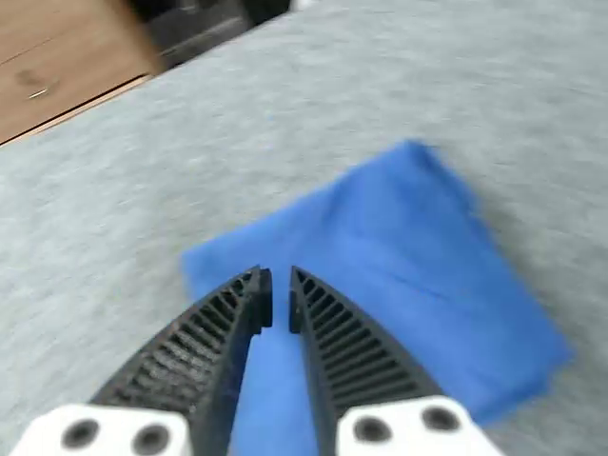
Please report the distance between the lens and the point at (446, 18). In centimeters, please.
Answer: 35.4 cm
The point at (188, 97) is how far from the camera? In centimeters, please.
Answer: 39.1 cm
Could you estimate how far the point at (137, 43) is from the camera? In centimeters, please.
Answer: 101.9 cm
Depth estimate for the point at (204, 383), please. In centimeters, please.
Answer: 8.9 cm
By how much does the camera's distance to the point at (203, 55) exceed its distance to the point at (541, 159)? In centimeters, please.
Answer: 11.5 cm
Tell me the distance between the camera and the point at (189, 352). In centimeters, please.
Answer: 9.7 cm
